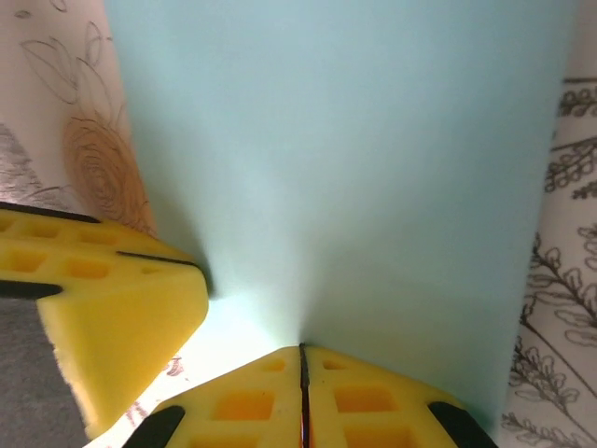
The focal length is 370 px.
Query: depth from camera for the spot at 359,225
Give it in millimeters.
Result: It's 68 millimeters away.
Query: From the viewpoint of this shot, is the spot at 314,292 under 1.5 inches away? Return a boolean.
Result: false
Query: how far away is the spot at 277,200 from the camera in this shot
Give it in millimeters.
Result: It's roughly 77 millimeters from the lens.
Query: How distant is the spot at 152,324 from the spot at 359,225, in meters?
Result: Looks like 0.053 meters.
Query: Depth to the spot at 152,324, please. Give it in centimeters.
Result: Depth: 8.4 centimeters.
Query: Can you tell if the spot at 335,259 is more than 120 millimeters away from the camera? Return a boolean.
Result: false
